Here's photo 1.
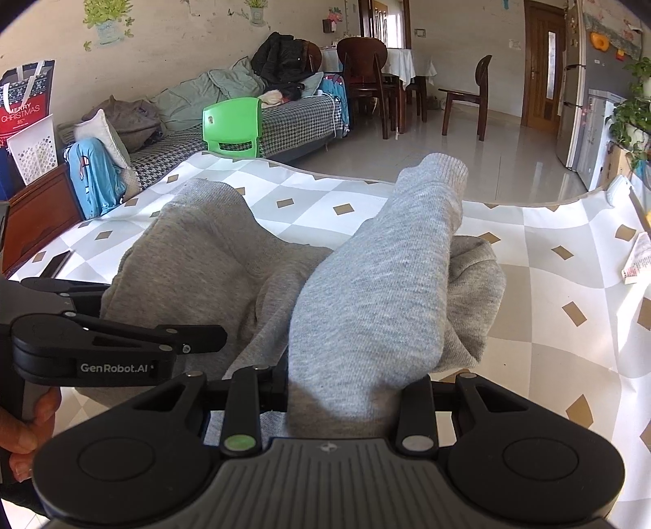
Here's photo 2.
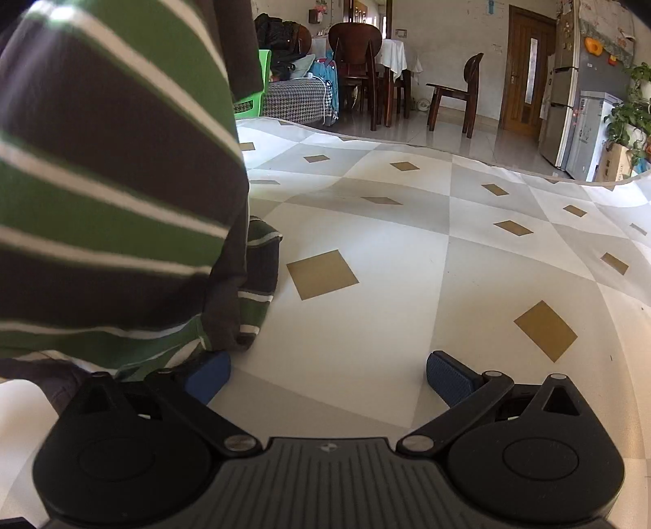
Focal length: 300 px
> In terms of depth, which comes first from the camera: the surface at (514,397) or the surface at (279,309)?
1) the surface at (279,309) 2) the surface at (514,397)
2
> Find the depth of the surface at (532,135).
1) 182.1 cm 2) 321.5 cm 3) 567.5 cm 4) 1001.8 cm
2
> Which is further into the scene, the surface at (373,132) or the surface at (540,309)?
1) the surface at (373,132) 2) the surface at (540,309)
1
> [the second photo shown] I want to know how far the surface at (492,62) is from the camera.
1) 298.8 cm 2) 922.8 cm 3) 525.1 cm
1
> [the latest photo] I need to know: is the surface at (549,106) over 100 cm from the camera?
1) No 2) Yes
2
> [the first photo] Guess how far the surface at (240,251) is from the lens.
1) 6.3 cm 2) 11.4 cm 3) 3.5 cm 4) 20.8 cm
4
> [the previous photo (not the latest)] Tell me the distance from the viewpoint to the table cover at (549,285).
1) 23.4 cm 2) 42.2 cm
2
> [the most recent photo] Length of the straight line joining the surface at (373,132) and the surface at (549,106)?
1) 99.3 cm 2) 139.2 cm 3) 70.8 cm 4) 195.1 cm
4
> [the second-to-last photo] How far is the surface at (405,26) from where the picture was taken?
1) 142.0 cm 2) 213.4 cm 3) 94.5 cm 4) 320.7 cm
4
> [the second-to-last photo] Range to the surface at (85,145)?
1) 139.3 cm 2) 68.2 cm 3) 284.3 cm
2
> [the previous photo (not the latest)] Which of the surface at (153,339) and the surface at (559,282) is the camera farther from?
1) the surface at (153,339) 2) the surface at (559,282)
2
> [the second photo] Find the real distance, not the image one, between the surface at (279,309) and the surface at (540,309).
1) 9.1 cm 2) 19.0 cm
2
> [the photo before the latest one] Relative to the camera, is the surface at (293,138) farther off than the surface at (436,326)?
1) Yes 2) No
1
